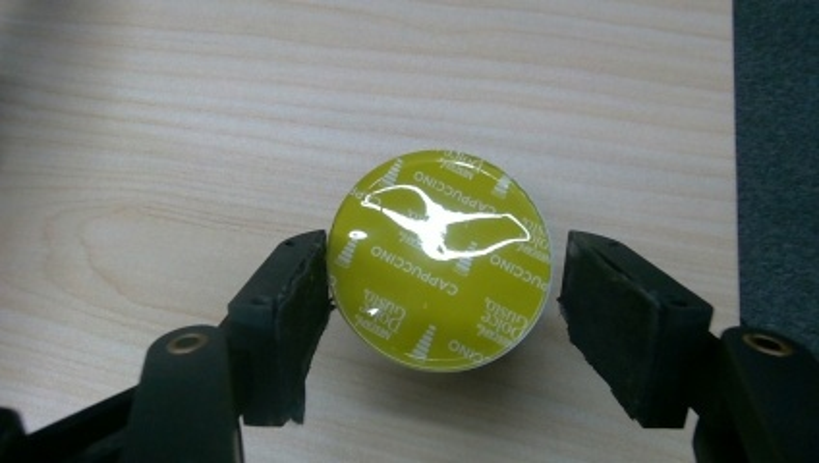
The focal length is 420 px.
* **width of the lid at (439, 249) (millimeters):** 44
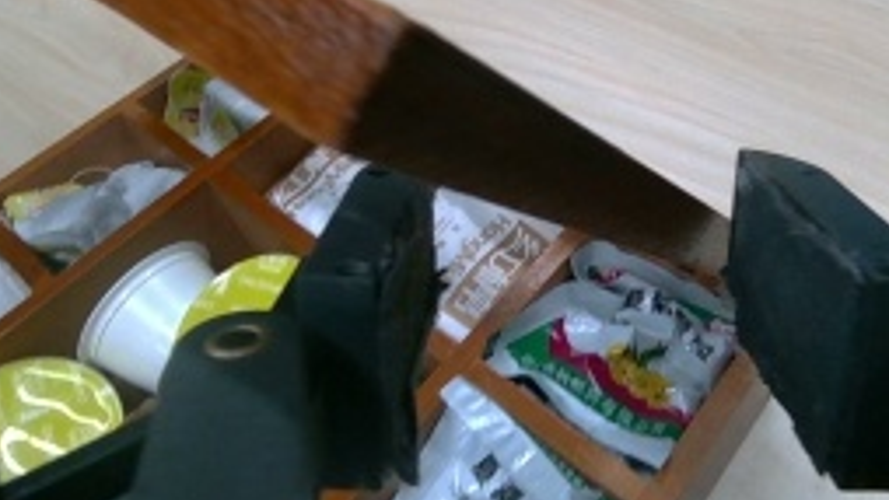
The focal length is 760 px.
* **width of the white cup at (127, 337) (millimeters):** 23
